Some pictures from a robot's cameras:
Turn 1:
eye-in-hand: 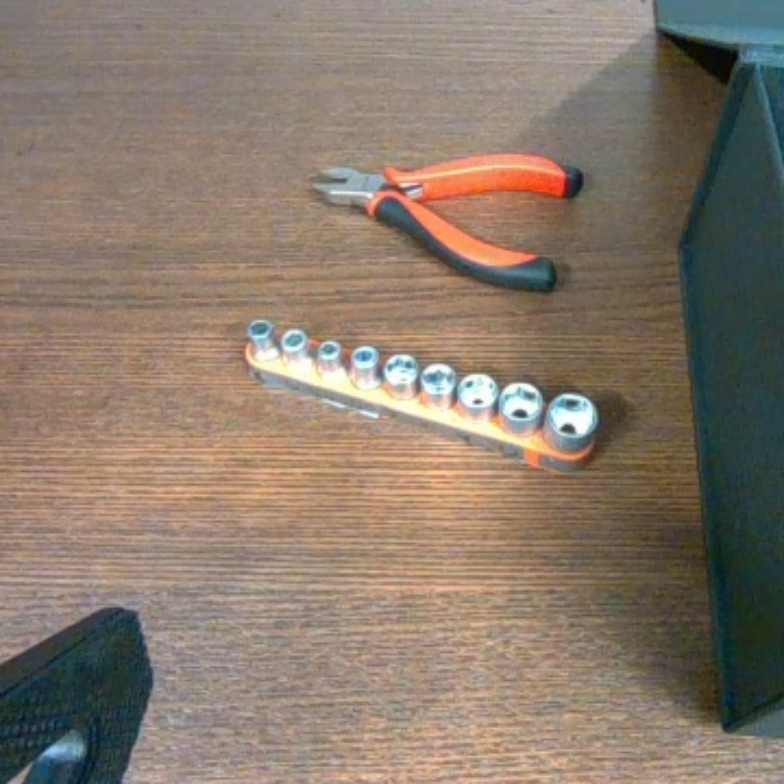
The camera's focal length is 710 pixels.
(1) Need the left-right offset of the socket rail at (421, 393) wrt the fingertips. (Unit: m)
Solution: 0.020 m left.
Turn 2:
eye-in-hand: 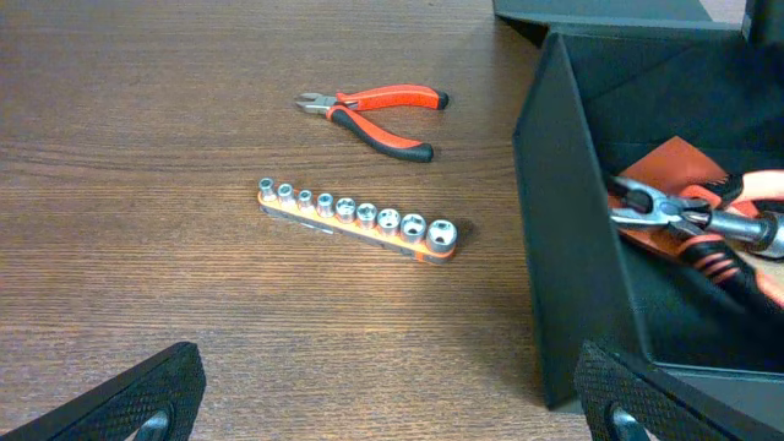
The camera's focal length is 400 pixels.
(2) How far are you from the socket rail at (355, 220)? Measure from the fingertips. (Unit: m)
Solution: About 0.142 m.
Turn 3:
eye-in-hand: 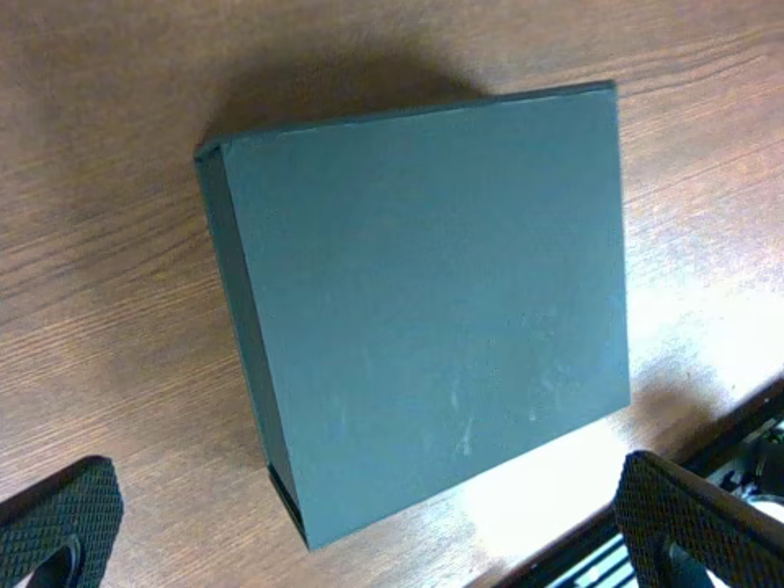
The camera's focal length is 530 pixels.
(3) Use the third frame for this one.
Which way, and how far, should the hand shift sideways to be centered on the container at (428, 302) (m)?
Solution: 0.026 m right.
